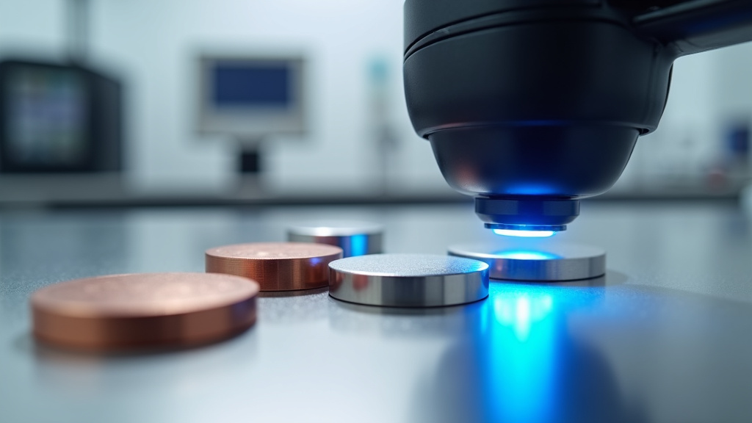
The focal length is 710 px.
| real distance the metal disc sample at (144, 309) to the brushed steel disc at (537, 261) (cm) | 8.3 |
| lens-to-brushed steel disc at (537, 261) distance (cm) | 15.0 |
| closer: the metal disc sample at (144, 309) or the silver metal disc at (407, 280) | metal disc sample |
| point (222, 311) distance from lens (cm) | 10.6 |
| point (678, 26) z distance from camera (cm) | 12.4 |
| d(point (546, 106), the silver metal disc at (407, 280)) (cm) | 3.9 |
